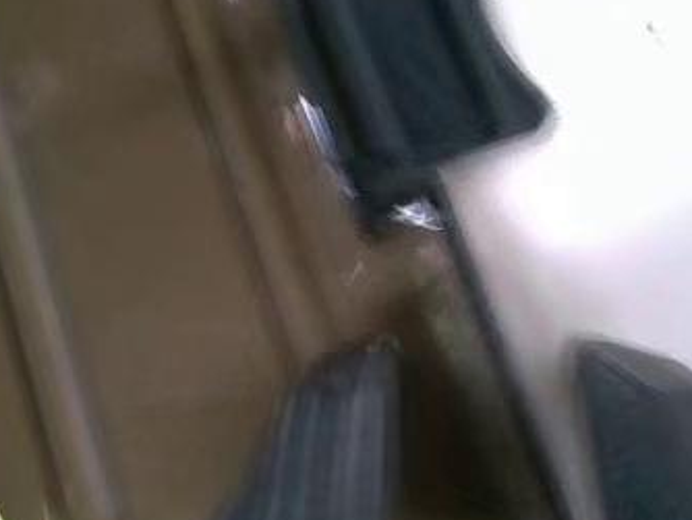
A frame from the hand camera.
- Please tell me the depth of the point at x=48, y=150 as seen from the camera.
- approximately 9.9 cm
- Using depth, how far is the point at x=539, y=230 from the point at x=340, y=133?
- approximately 3.1 cm
- If I'm looking through this camera, how far away is the point at x=71, y=332?
- approximately 9.2 cm
- how far is the point at x=46, y=409 from the point at x=71, y=332 in real life
- approximately 0.9 cm
- i need the depth for the point at x=46, y=409
- approximately 8.9 cm
- What is the distance between the camera and the point at x=54, y=266?
- approximately 9.4 cm
